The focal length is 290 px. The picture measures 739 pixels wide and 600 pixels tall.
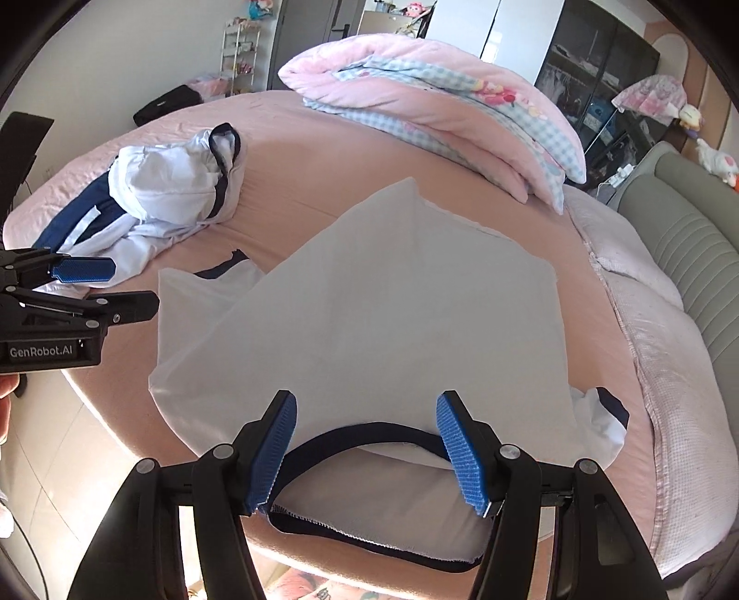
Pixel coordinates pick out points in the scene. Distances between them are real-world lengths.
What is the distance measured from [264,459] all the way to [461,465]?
6.2 centimetres

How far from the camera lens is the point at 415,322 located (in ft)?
0.796

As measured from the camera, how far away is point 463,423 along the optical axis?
88 mm

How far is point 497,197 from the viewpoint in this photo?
1.960ft

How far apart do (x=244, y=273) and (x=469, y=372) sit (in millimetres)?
224

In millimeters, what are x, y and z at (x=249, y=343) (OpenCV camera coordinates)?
(-89, 17, 199)

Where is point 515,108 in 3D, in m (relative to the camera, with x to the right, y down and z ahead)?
(0.386, -0.562, 0.517)

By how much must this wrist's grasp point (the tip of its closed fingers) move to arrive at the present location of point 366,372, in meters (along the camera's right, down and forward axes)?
(-0.003, 0.001, 0.077)

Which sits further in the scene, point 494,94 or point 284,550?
point 494,94

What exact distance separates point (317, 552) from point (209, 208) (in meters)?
0.339

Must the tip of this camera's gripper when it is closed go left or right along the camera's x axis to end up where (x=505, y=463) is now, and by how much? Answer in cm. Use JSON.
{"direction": "right", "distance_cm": 3.7}

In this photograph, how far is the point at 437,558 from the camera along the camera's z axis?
5.56 inches

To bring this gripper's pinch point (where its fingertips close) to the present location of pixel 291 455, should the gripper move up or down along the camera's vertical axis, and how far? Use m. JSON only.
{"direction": "down", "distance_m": 0.049}

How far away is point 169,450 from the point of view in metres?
0.155

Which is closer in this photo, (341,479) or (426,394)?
(341,479)

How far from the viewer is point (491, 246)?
1.279 feet

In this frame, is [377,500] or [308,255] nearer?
[377,500]

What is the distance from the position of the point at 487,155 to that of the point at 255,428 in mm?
788

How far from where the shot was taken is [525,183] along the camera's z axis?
0.617 metres

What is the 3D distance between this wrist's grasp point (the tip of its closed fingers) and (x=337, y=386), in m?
0.072

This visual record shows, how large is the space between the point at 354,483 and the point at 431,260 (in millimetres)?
260

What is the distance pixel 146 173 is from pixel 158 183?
28 mm

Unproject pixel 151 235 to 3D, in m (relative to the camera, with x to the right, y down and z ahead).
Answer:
(-0.267, -0.106, 0.261)

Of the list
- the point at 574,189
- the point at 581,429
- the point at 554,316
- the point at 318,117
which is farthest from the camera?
the point at 574,189

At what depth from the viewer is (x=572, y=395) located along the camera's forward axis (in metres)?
0.232

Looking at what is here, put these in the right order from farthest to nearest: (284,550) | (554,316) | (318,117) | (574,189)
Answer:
(574,189) → (318,117) → (554,316) → (284,550)

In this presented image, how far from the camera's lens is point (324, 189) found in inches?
16.78
